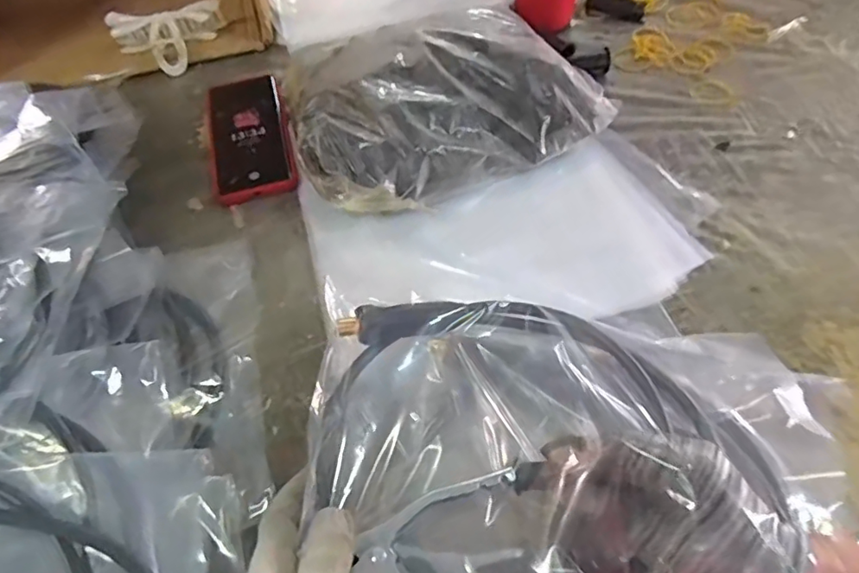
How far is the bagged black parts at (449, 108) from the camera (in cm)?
50.0
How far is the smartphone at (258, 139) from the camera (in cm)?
54.3
